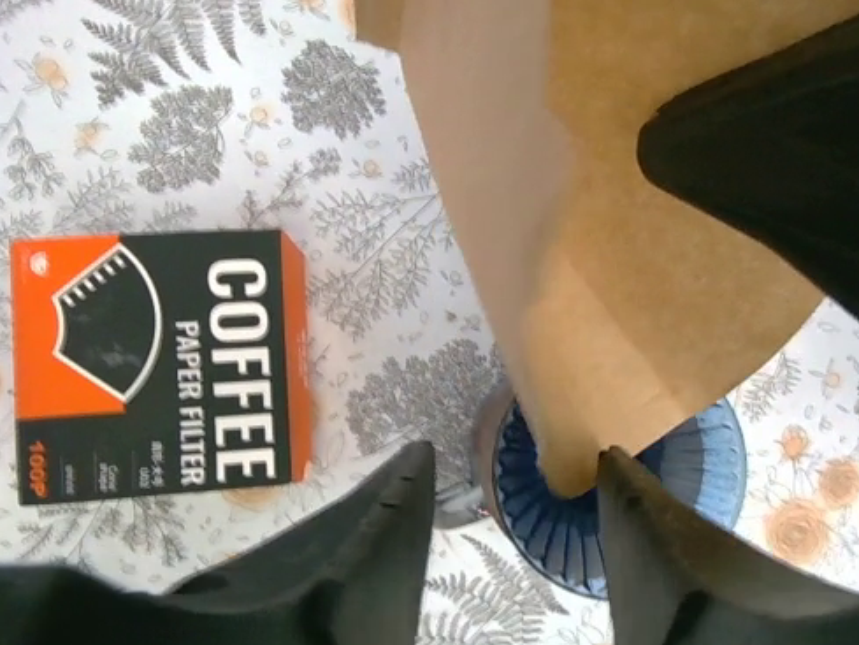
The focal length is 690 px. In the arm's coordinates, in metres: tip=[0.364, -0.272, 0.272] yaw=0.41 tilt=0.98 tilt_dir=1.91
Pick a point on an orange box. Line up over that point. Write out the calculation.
Orange box: pixel (158, 343)
Going straight down, the gripper lands at: (487, 452)
Error right in the image ≈ -0.156 m
Error up in the image ≈ 0.049 m
Image right, in the arm's axes = (cos(yaw), sin(yaw)) = (cos(0.41), sin(0.41)) = (0.917, 0.399)
Image up, in the arm's axes = (-sin(yaw), cos(yaw)) = (-0.399, 0.917)
Move = error right × image right + error up × image up = -0.156 × (0.917, 0.399) + 0.049 × (-0.399, 0.917) = (-0.163, -0.017) m
Target = tip + move = (0.364, -0.272) + (-0.163, -0.017) = (0.201, -0.289) m
Distance to move = √((-0.163)² + (-0.017)²) = 0.164 m
Lined up already (within 0.02 m)? 0.164 ≥ 0.02, so no
